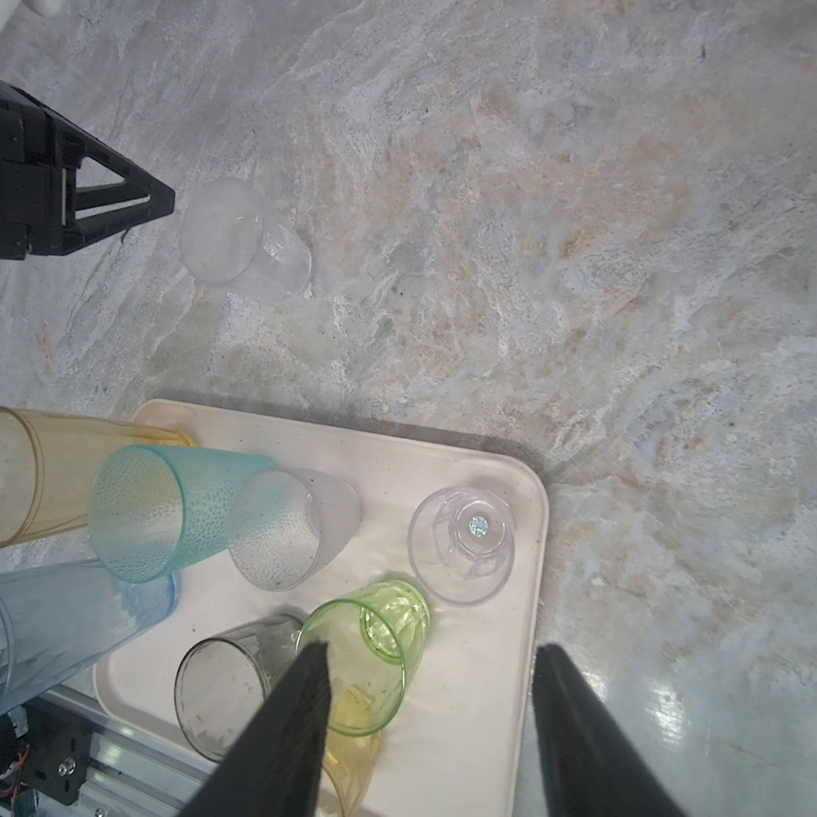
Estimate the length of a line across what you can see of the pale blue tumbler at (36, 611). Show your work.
Real size: about 7.9 cm
Edges: (14, 571), (72, 675)
Apparent size = sqrt((72 - 14)^2 + (675 - 571)^2) = 119 px
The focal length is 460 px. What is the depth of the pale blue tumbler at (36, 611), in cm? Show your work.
Distance from the camera = focal length * real size / apparent size = 460 * 7.9 / 119 = 30.5 cm
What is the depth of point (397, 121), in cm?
38.6
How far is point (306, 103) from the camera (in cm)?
41.5
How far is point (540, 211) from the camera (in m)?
0.345
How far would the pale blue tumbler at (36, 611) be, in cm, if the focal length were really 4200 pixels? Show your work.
Distance from the camera = focal length * real size / apparent size = 4200 * 7.9 / 119 = 278.8 cm
